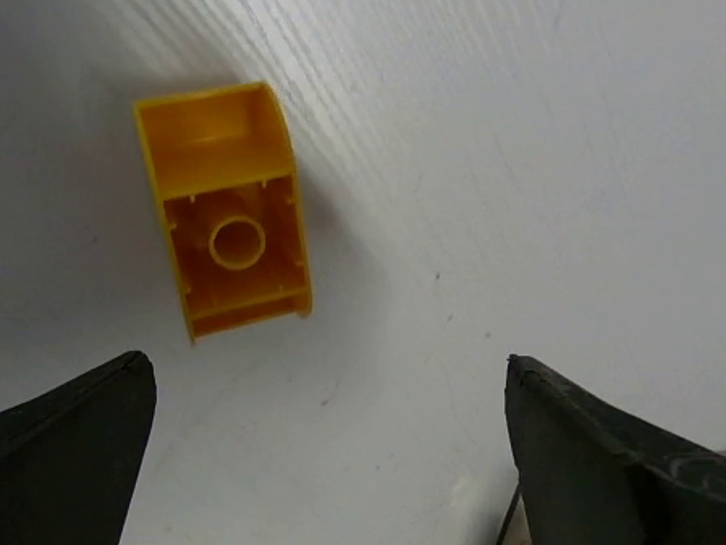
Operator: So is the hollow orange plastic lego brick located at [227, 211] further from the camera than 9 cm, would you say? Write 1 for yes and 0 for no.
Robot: 1
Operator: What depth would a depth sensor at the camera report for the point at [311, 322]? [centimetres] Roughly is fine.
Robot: 21 cm
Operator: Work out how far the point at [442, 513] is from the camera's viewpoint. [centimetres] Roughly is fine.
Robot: 28 cm
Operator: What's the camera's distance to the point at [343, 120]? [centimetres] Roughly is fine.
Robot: 19 cm
